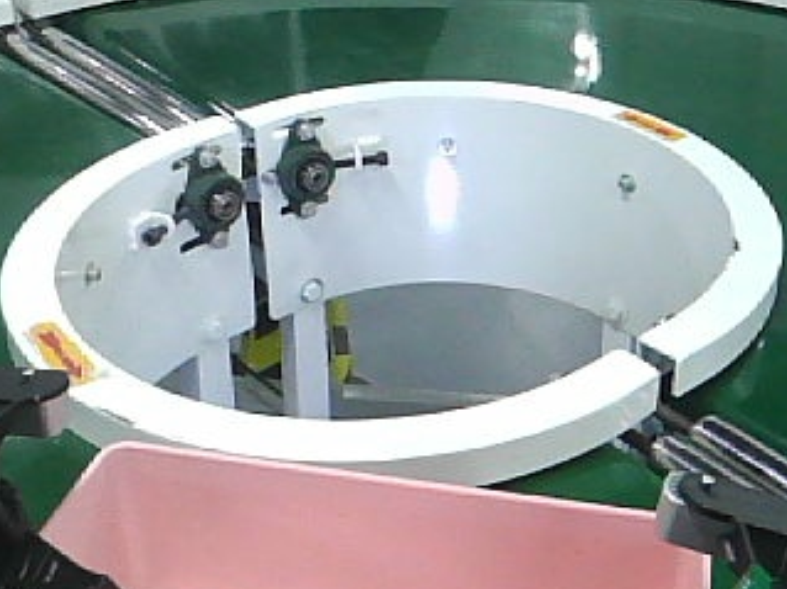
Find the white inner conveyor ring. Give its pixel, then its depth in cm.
(386, 279), 135.0 cm
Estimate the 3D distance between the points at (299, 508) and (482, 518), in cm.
9.9
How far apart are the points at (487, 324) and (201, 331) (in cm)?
117.2
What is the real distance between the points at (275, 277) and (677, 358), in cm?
55.5
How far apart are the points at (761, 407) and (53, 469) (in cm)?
48.4
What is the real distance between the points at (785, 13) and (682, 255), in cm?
58.6
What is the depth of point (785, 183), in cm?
114.9
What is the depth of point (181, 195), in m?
1.14
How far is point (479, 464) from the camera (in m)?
0.76
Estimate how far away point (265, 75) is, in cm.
141.1
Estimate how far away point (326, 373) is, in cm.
136.7
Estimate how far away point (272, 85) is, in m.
1.39
